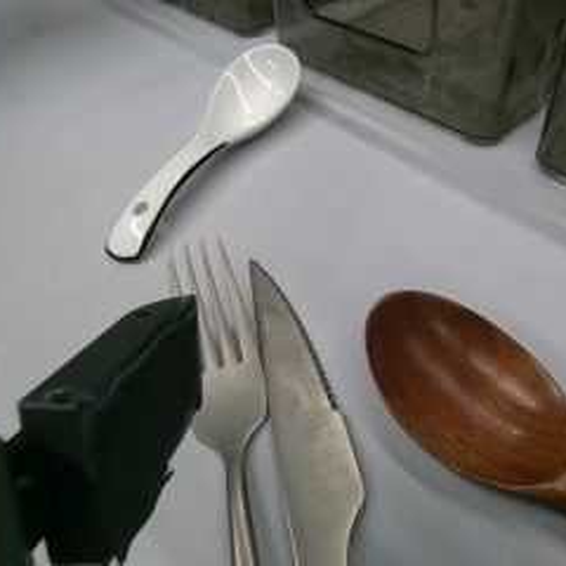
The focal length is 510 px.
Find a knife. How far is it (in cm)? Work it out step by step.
Location: (298, 399)
Edge pixels: (271, 417), (336, 406)
Apparent size = sqrt((336 - 271)^2 + (417 - 406)^2) = 66 px
Physical size ≈ 1.9 cm
Distance from the camera = focal length * physical size / apparent size = 510 * 1.9 / 66 = 14.7 cm
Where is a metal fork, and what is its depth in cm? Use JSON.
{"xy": [227, 390], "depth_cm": 15.3}
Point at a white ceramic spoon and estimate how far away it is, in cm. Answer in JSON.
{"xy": [211, 130], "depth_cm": 22.8}
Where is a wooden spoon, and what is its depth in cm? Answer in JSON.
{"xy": [470, 390], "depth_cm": 13.7}
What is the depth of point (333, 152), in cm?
23.2
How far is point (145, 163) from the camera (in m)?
0.23
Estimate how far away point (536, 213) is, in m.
0.20
